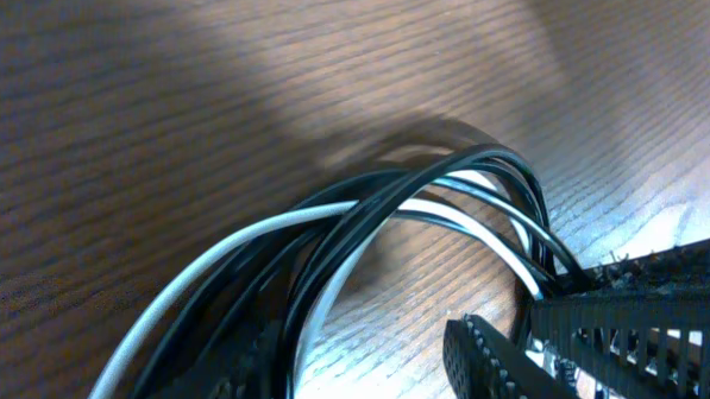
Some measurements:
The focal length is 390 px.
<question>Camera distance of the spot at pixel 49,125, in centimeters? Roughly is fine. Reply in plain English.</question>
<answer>From the viewpoint of this photo, the spot at pixel 49,125 is 8 cm away.</answer>
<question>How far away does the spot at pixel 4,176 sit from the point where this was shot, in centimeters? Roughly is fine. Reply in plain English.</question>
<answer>In camera coordinates, the spot at pixel 4,176 has a depth of 7 cm.</answer>
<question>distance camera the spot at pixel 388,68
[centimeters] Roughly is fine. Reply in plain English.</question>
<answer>The spot at pixel 388,68 sits 11 cm from the camera.</answer>
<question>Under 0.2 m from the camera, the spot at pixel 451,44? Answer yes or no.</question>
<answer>yes</answer>
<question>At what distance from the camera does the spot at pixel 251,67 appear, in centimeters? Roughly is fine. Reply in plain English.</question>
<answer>The spot at pixel 251,67 is at a depth of 10 cm.</answer>
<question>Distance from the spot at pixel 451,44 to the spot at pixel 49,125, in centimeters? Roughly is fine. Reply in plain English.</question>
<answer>The 3D distance between the spot at pixel 49,125 and the spot at pixel 451,44 comes to 11 cm.</answer>
